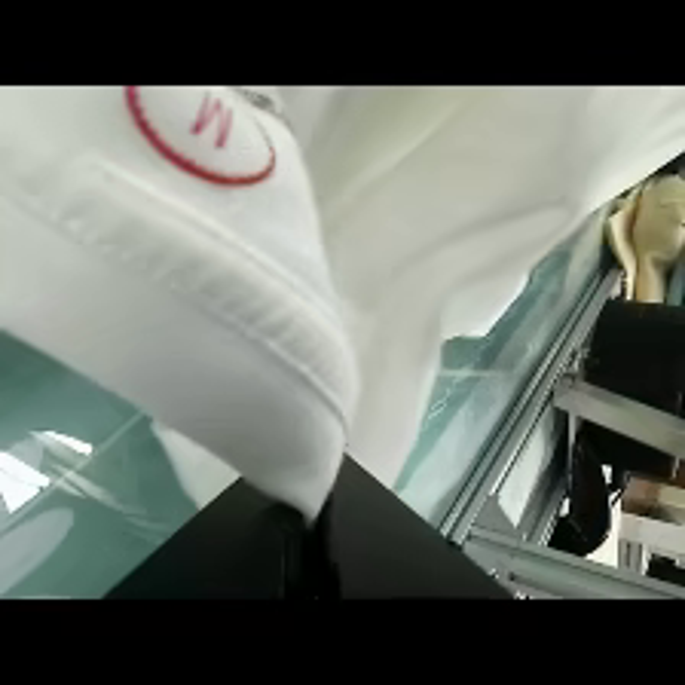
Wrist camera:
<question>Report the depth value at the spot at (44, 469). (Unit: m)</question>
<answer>~0.171 meters</answer>
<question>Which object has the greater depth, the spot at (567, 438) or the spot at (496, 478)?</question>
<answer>the spot at (567, 438)</answer>
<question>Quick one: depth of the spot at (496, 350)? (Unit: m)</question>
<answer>~0.436 meters</answer>
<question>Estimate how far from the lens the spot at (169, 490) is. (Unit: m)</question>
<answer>~0.211 meters</answer>
